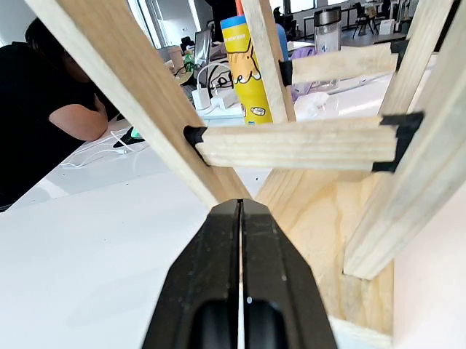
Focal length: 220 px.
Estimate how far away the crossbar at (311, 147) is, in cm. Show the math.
Real size ≈ 9.6 cm
Endpoints: (199, 155), (411, 141)
Size in the image = √((411 − 199)² + (155 − 141)²) = 212 px
Depth = focal length × real size / size in the image = 220 × 9.6 / 212 = 10.0 cm
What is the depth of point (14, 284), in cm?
26.4
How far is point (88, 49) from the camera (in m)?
0.086
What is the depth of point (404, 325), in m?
0.143
